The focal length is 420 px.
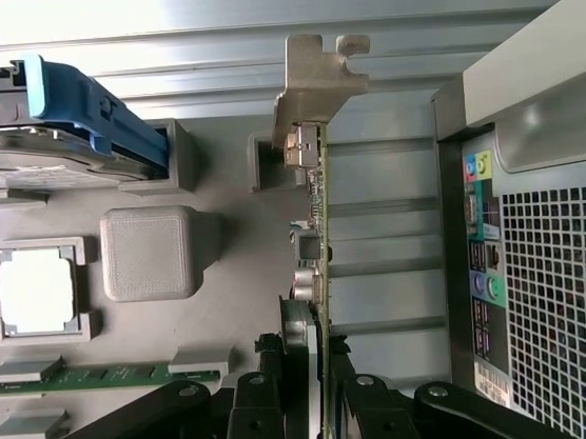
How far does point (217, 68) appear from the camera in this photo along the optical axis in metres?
0.27

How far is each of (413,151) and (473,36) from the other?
0.09m

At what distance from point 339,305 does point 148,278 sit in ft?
0.56

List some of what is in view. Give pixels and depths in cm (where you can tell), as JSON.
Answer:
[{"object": "tray", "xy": [233, 241], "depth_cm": 26.7}, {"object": "gpu", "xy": [319, 221]}]

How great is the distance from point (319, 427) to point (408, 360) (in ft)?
0.53

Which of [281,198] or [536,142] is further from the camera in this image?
[281,198]

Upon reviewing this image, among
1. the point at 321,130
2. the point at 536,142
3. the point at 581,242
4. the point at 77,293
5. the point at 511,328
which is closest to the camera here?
the point at 321,130

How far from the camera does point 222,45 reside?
0.27 metres

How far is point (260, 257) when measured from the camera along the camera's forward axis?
0.880 feet

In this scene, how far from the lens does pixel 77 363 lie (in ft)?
0.86

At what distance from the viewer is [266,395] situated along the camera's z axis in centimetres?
9.9

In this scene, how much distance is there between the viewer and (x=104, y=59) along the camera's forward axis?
0.27 m

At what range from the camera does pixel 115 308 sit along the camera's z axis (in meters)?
0.26

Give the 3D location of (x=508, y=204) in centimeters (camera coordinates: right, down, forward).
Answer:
(11.1, -0.8, 21.7)

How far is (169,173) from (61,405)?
17.3 centimetres

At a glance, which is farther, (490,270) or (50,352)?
(50,352)

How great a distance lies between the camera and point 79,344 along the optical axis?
26.3cm

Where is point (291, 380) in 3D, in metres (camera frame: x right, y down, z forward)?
(-0.001, 0.052, 0.134)
